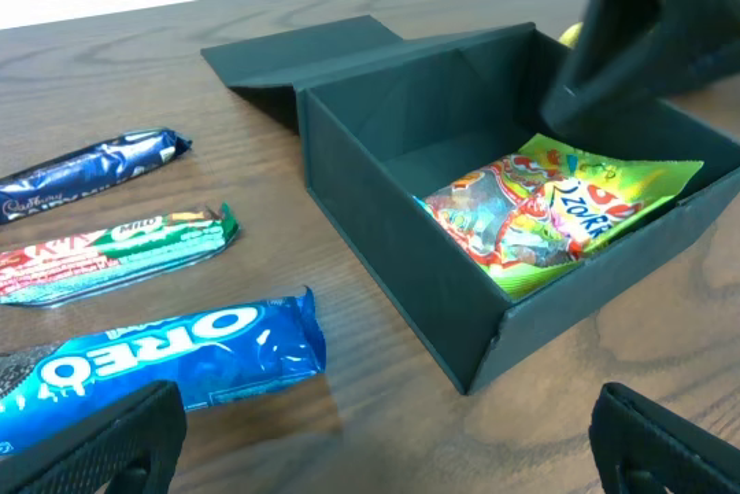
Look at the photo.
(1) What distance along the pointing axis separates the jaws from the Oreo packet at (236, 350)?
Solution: ~0.086 meters.
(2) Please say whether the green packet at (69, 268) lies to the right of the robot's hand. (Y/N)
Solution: N.
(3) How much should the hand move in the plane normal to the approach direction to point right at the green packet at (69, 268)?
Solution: Left 0.169 meters, then down 0.042 meters.
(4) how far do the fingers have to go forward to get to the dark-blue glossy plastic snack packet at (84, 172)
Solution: ~0.210 meters.
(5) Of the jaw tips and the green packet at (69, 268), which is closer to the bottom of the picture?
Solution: The jaw tips.
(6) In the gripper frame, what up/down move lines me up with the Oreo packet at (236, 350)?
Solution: Down 0.056 meters.
